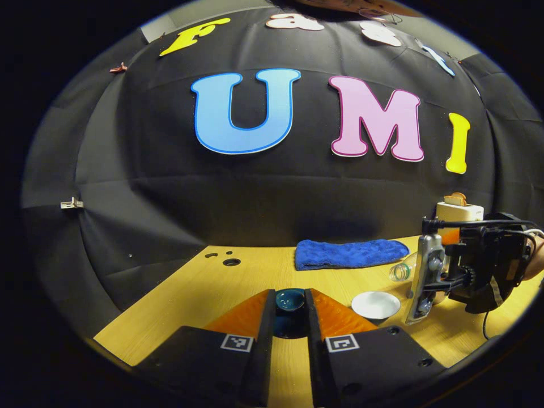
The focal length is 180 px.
1. What depth would a depth sensor at the camera report for pixel (415, 120) (centimeters)? Number only.
40
2. What depth would a depth sensor at the camera report for pixel (195, 168) (centimeters)? Number only.
50
3. What depth would a depth sensor at the camera report for pixel (309, 265) (centimeters)? Number only.
45
4. What depth would a depth sensor at the camera report for pixel (357, 105) (centimeters)? Number only.
42
5. What depth would a depth sensor at the camera report for pixel (281, 279) (centimeters)? Number only.
41
6. What depth would a depth sensor at the camera report for pixel (203, 277) (centimeters)? Number only.
40
